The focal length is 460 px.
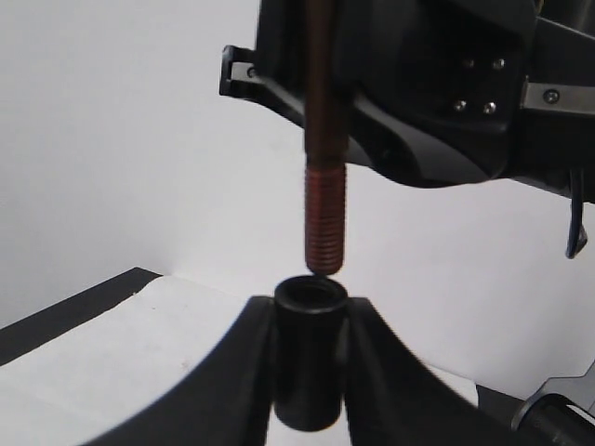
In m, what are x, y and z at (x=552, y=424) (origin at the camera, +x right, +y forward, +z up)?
(0.237, 0.432, -0.207)

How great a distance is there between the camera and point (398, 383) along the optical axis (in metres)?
0.077

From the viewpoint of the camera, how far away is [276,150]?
746 millimetres

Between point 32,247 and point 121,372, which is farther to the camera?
point 32,247

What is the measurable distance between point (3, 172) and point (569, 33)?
3.430 feet

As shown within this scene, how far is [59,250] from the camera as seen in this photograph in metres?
0.948

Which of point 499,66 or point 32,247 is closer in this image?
point 499,66

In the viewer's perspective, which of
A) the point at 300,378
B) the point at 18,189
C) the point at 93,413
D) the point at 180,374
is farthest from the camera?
the point at 18,189

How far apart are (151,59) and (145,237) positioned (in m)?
0.327

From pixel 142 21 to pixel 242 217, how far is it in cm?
35.7

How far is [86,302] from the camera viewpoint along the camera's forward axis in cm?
77.3

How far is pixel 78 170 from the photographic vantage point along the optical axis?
87.4 cm

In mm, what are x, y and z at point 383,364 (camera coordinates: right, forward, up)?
(15, 84, -29)

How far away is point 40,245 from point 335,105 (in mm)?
1030

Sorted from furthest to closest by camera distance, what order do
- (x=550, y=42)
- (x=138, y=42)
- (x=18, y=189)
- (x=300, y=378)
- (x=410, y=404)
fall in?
(x=18, y=189) > (x=138, y=42) > (x=550, y=42) > (x=300, y=378) > (x=410, y=404)

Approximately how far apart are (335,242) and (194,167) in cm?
72.3

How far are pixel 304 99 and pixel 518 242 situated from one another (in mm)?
670

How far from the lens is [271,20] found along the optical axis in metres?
0.088

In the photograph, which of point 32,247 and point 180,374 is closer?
point 180,374

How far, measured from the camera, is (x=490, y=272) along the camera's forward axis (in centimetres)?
70.1

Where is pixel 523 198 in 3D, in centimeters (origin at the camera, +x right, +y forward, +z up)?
(32.1, 65.8, 0.7)

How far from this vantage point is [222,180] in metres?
0.790

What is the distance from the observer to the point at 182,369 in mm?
648
